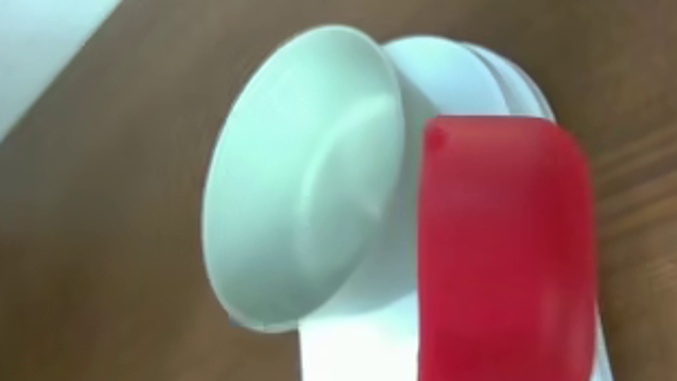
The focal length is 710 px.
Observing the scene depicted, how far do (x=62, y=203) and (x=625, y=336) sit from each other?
0.577 metres

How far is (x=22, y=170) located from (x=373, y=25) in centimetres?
53.5

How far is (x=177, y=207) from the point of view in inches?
20.72

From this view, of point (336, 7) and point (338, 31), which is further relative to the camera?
point (336, 7)

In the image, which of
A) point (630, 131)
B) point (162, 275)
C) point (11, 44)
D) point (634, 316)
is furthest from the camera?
point (11, 44)

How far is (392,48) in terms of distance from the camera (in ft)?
1.058

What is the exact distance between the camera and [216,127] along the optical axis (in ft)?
1.687

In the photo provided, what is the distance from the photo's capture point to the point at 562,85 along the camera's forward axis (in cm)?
29.6

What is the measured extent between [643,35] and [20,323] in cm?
62.7

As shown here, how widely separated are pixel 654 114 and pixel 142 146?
434 mm

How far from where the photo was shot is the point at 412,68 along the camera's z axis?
0.308 m

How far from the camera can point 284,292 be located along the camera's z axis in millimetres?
303

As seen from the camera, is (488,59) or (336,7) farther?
(336,7)

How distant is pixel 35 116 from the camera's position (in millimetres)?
817

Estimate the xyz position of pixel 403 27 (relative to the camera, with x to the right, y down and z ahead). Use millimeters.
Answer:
(37, -88, 387)

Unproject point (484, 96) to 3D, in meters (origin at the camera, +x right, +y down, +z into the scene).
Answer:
(0.058, -0.037, 0.276)

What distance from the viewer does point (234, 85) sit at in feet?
1.673

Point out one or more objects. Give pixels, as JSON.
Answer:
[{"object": "red scoop", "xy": [503, 275]}]
